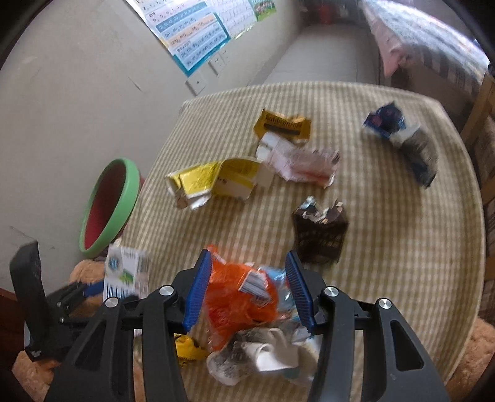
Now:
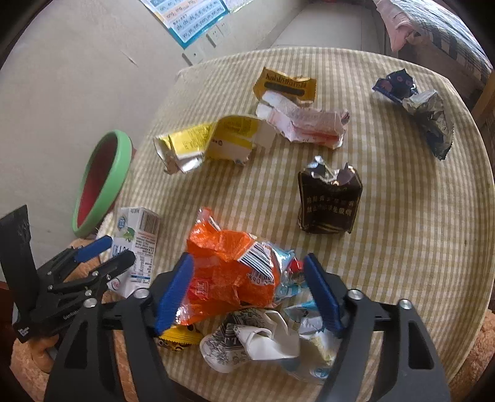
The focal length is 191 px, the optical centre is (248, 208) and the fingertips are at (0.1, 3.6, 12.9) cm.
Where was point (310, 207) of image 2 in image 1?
[302, 240]
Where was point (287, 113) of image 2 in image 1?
[284, 153]
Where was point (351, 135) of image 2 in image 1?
[342, 172]
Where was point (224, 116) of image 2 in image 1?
[227, 156]
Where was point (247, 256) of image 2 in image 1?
[248, 283]
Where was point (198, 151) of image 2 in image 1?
[205, 190]
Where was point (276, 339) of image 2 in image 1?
[277, 352]
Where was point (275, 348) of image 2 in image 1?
[277, 360]
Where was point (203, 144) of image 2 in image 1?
[209, 182]
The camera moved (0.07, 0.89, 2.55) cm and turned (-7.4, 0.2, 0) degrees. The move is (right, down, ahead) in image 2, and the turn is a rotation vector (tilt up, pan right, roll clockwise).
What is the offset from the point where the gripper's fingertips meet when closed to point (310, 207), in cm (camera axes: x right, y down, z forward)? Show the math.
Match in image 1: (302, 240)
Lens distortion: small
With the camera's turn undone = (302, 240) rotated by (7.4, -0.2, 0) degrees = (301, 215)
Shift in x = 301 - 310 = -9 px, too small to triangulate
Depth by eye: about 14.3 cm
Right of the camera: about 4.8 cm
Down from the camera: about -0.1 cm
Offset = (right, down, depth) - fingertips = (4.8, -0.1, 14.3) - (0.1, 3.6, 12.9) = (4.7, -3.7, 1.4) cm
Between the fingers? no
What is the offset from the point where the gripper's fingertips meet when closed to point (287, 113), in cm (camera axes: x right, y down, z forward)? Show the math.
Match in image 1: (284, 153)
Lens distortion: too large to triangulate
Depth by eye: about 18.4 cm
Right of the camera: about 4.3 cm
Down from the camera: about -10.3 cm
Offset = (right, down, depth) - fingertips = (4.3, -10.3, 18.4) - (0.1, 3.6, 12.9) = (4.2, -13.9, 5.5) cm
Between the fingers? no
